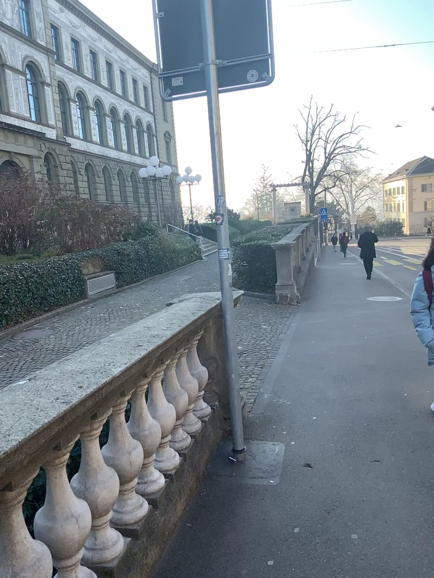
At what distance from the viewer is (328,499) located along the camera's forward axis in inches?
109

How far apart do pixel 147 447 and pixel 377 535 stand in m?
1.25

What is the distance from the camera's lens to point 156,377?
2.51 meters

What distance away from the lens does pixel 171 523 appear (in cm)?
246

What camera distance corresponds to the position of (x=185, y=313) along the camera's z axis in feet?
9.25

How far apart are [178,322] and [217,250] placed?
0.63 m

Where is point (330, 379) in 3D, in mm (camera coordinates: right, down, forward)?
(1178, 1000, 4957)

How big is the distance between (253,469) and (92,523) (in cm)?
145

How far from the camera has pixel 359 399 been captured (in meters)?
4.36

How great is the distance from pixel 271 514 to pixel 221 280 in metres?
1.42

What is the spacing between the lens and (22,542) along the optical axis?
4.68ft

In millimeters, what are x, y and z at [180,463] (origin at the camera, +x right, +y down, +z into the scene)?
(-210, 1078, 2867)

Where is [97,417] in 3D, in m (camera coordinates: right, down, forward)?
(-0.42, 0.48, 1.71)

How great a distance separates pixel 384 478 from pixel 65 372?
2201 mm

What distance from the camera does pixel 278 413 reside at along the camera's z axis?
4121 mm

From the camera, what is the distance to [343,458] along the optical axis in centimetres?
326

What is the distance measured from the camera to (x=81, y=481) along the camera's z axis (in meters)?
1.86

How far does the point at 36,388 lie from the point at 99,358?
38cm
